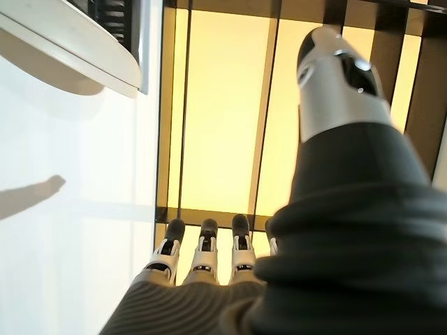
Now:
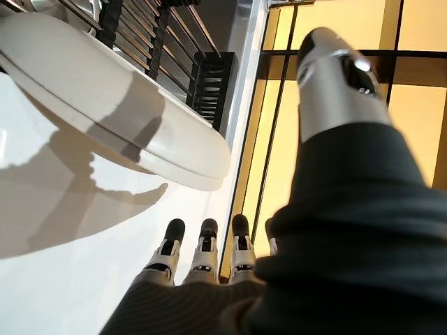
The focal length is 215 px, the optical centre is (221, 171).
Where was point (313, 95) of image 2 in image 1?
on the gripper
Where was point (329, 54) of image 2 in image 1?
on the gripper
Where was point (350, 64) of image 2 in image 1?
on the gripper
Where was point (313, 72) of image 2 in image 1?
on the gripper
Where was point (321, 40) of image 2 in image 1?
on the gripper
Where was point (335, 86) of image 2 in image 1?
on the gripper
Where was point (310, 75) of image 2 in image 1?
on the gripper
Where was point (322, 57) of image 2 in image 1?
on the gripper
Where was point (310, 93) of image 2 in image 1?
on the gripper
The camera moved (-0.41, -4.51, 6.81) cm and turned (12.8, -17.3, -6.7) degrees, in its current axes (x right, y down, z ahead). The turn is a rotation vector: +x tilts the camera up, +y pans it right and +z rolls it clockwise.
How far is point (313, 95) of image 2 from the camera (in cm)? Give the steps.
Match in image 1: it moves with the camera, so can't triangulate
Estimated depth ≈ 7.3 cm
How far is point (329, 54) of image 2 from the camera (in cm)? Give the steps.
Match in image 1: it moves with the camera, so can't triangulate
Estimated depth ≈ 7.2 cm
